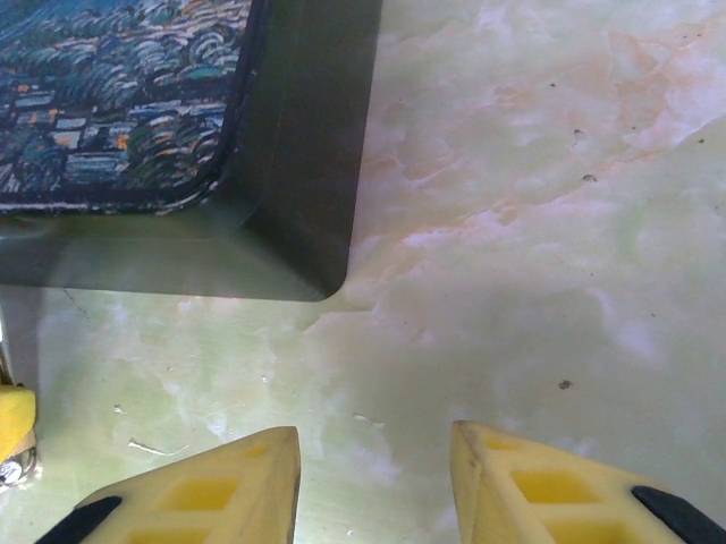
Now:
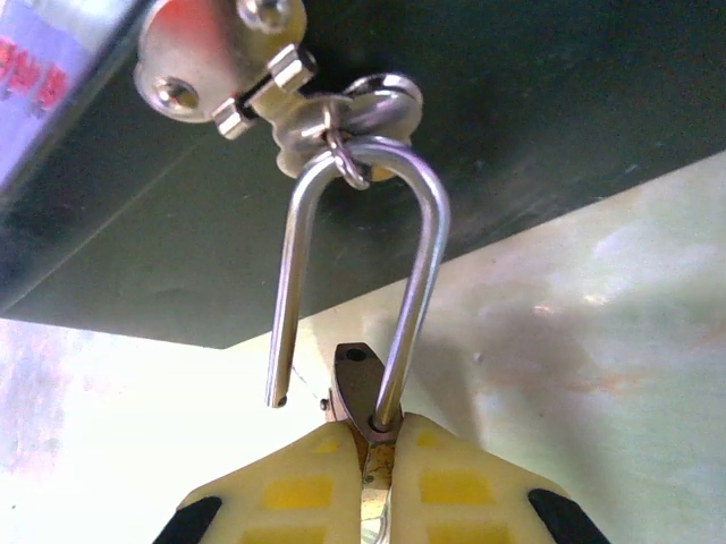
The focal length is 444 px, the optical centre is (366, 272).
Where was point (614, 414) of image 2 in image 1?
[239, 307]
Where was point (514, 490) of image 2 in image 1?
on the gripper
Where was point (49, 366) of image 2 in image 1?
out of view
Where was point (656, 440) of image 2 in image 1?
[252, 317]
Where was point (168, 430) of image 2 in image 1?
out of view
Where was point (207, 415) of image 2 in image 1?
out of view
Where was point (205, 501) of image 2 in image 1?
on the gripper
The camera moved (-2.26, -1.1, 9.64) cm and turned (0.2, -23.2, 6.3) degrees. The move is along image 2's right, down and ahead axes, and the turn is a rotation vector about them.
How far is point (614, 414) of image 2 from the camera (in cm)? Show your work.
Match in image 1: (239, 307)
Lens distortion: small
Without the rotation = (239, 307) rotated by (-0.2, 23.2, -6.3) degrees = (427, 311)
Parallax in x = 427 - 614 = -187 px
Pixels from centre = 427 - 366 = 61 px
Depth = (focal length * move right - pixels from centre * move ahead) / parallax = (444 * (-2.26) - 61 * 9.64) / (-187) = (-1003.44 - 588.04) / (-187) = -1591.48 / (-187) = 8.5 cm
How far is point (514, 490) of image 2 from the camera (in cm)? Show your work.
Match in image 1: it moves with the camera, so can't triangulate
Depth ≈ 6.3 cm
